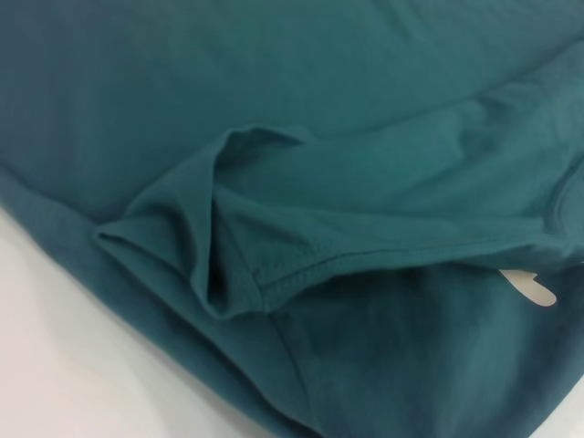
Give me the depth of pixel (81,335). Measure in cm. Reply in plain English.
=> From the lens, pixel (81,335) is about 20.2 centimetres away.
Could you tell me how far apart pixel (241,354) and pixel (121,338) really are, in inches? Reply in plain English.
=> The 3D distance between pixel (241,354) and pixel (121,338) comes to 1.8 inches.
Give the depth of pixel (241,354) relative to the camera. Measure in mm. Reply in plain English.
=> Pixel (241,354) has a depth from the camera of 215 millimetres.
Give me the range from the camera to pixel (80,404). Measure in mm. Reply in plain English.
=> Pixel (80,404) has a depth from the camera of 189 millimetres.
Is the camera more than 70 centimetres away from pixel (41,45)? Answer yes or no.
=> No.
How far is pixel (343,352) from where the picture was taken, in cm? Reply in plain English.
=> Looking through the camera, pixel (343,352) is about 22.7 centimetres away.
